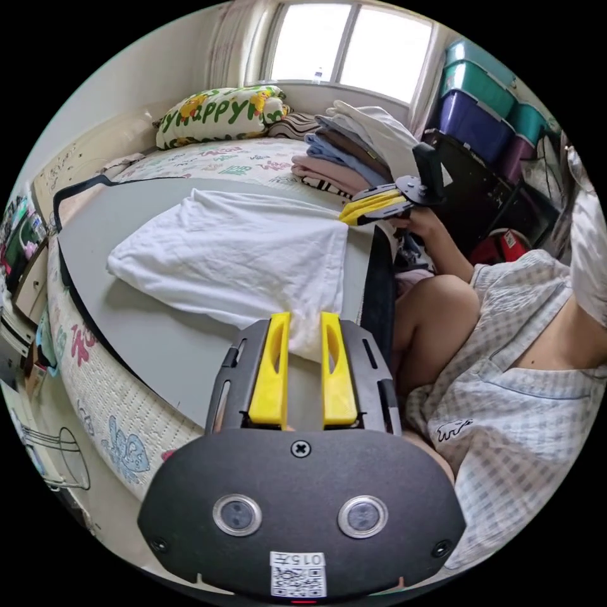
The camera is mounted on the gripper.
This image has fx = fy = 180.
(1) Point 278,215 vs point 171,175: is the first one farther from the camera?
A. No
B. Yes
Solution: A
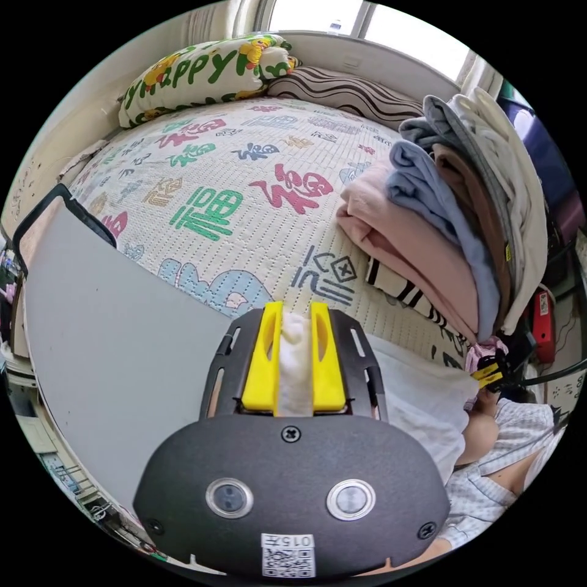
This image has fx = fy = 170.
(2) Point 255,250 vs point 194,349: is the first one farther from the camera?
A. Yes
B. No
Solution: A
